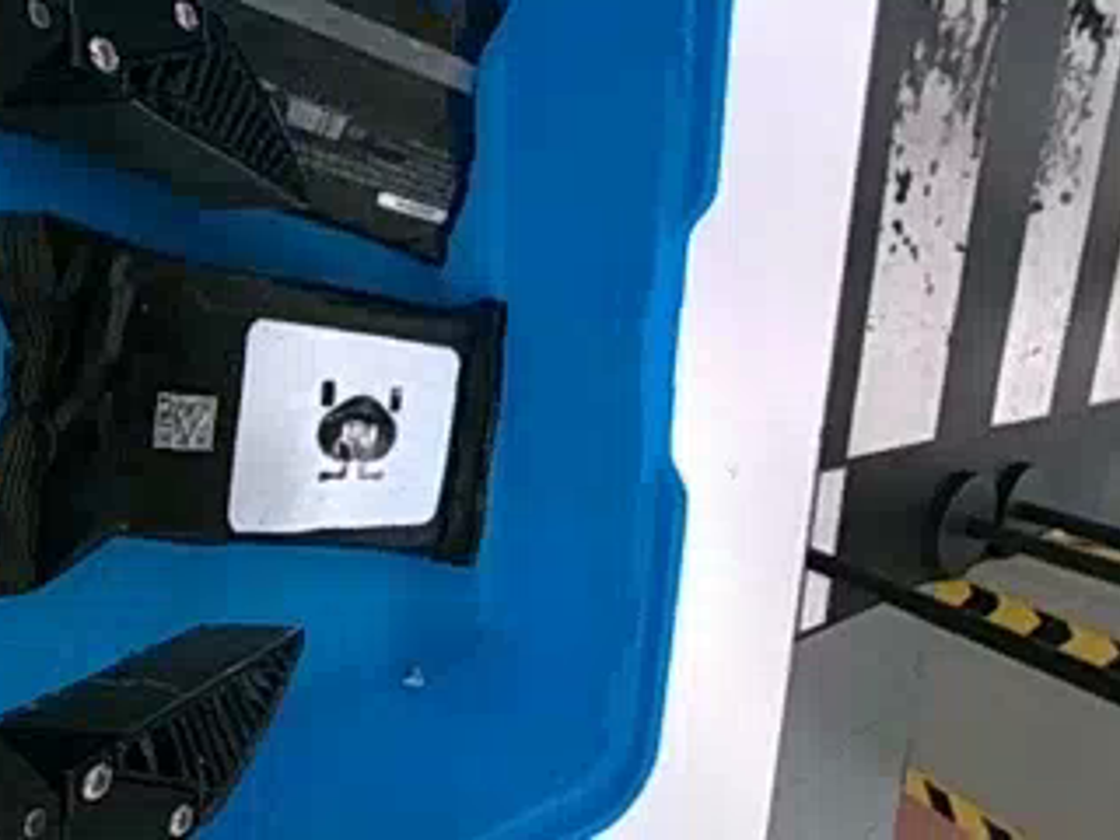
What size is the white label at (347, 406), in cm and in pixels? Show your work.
Physical size ≈ 5.5 cm
Opposite edges: (334, 527), (355, 335)
Size in pixels = √((355 − 334)² + (527 − 335)²) = 193 px
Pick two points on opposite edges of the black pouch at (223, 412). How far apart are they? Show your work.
Physical size ≈ 12.9 cm
Opposite edges: (8, 404), (490, 424)
Size in pixels = √((490 − 8)² + (424 − 404)²) = 482 px
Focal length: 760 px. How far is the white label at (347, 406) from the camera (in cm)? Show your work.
Depth = focal length × physical size ÷ size in pixels = 760 × 5.5 ÷ 193 = 21.7 cm
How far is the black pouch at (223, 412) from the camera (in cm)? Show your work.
Depth = focal length × physical size ÷ size in pixels = 760 × 12.9 ÷ 482 = 20.3 cm
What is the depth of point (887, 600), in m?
1.547
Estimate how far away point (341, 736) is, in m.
0.252
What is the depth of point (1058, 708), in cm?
201.8
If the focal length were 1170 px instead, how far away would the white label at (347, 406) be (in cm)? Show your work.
Depth = focal length × physical size ÷ size in pixels = 1170 × 5.5 ÷ 193 = 33.3 cm
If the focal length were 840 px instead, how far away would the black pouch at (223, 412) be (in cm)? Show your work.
Depth = focal length × physical size ÷ size in pixels = 840 × 12.9 ÷ 482 = 22.5 cm
